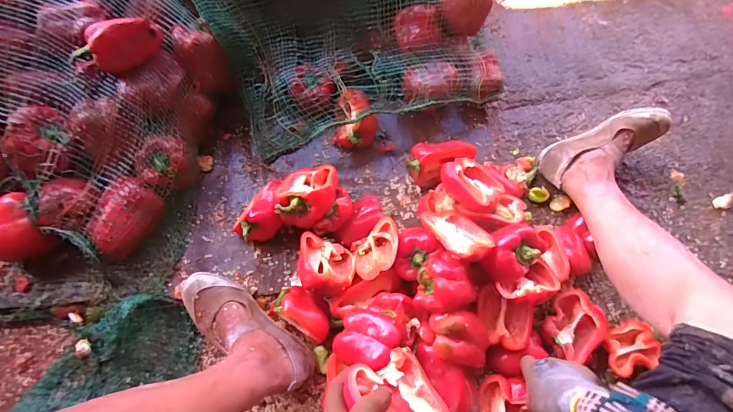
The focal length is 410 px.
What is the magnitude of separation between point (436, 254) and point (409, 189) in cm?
17.2

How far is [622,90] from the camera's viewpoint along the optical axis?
91.0 centimetres

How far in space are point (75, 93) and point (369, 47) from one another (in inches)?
19.14

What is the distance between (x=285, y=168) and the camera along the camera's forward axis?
78.1cm

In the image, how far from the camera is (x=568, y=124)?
2.834 feet

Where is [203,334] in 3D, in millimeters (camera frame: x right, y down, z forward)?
(-255, 201, 647)

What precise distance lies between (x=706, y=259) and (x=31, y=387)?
45.20 inches

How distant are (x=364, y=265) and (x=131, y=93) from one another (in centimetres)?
45.7

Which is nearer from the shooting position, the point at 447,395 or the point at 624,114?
the point at 447,395

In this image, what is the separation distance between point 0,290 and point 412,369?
67.7 centimetres

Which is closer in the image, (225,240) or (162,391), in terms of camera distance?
(162,391)

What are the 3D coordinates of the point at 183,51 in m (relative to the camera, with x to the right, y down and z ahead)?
(-0.303, -0.255, 0.683)

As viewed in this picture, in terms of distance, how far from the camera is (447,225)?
637 mm

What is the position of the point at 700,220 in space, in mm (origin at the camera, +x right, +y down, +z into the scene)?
(631, 27, 781)

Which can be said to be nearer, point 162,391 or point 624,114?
point 162,391

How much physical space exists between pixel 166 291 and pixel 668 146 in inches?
39.05

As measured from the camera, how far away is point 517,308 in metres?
0.638

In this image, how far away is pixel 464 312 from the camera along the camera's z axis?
0.597 metres

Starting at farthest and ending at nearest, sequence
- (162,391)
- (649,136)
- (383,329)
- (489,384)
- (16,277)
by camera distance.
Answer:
1. (649,136)
2. (16,277)
3. (489,384)
4. (383,329)
5. (162,391)

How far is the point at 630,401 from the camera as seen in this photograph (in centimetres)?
40.8

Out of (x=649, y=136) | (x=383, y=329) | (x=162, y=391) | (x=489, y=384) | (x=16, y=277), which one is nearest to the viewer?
(x=162, y=391)

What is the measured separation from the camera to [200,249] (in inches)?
27.72

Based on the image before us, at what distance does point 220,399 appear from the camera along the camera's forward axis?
1.482 feet
